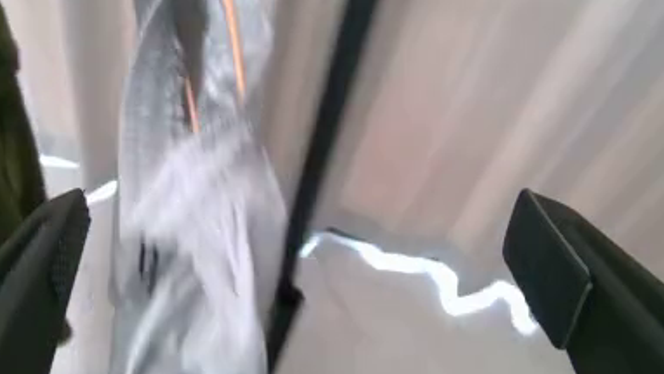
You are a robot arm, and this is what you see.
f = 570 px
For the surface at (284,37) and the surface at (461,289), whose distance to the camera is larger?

The surface at (461,289)

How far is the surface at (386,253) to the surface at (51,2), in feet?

3.4 ft

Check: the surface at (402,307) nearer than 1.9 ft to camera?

No

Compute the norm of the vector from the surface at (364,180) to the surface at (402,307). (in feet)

1.1 ft

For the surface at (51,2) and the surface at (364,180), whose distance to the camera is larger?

The surface at (364,180)

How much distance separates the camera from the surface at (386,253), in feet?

5.1 ft

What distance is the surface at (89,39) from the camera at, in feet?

3.9 ft

